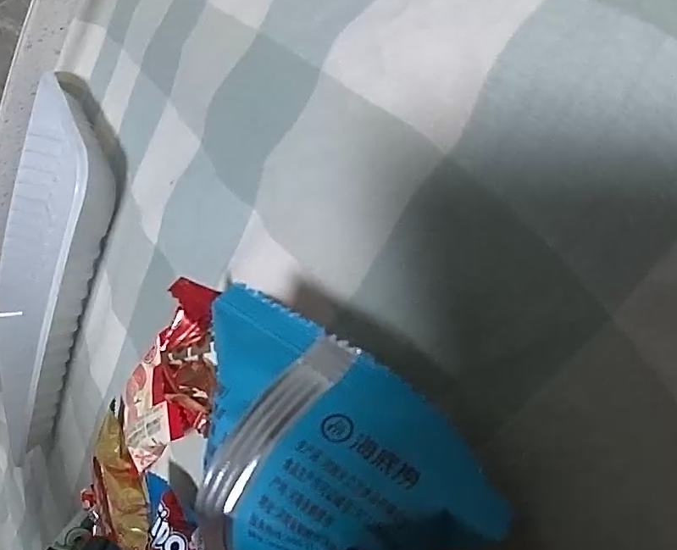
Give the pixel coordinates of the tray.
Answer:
(52, 272)

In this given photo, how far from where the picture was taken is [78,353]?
29.7 cm

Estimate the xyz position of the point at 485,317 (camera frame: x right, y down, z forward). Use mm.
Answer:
(30, 8, 105)

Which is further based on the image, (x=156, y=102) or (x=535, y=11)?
(x=156, y=102)

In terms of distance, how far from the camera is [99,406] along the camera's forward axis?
265 mm

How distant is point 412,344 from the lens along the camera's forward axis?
0.387 feet

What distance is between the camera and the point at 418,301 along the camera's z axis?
119 mm

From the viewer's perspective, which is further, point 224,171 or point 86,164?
point 86,164

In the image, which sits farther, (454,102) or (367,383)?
(454,102)

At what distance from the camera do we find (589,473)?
0.083 m

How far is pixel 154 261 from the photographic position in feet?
0.724

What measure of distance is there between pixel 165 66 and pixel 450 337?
204 mm

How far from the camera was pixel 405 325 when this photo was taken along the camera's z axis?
120 millimetres

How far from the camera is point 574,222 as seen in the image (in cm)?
9.2

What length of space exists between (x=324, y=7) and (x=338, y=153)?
2.16 inches

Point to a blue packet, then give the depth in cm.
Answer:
(324,473), 7.9 cm

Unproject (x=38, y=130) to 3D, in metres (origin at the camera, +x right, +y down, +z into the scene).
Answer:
(-0.228, -0.129, 0.355)

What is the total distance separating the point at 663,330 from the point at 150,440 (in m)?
0.176

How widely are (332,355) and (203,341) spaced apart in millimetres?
61
